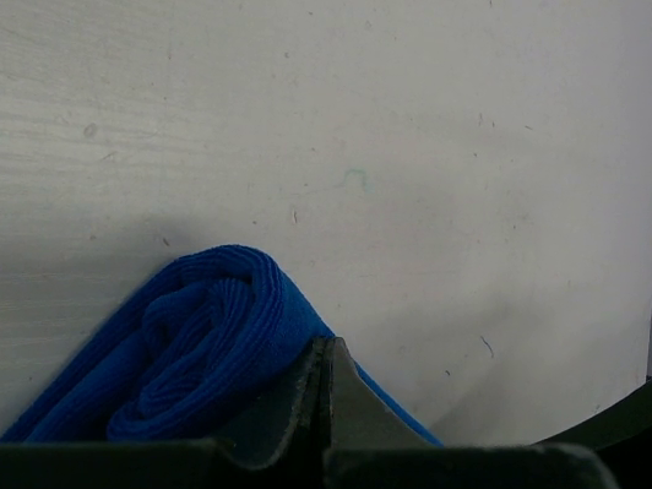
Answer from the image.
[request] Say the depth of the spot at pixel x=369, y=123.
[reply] ~203mm
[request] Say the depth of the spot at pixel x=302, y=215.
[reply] ~180mm
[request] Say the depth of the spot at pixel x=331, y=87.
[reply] ~187mm
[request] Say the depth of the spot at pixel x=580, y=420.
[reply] ~422mm
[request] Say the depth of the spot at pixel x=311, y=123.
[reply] ~181mm
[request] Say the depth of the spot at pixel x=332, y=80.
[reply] ~187mm
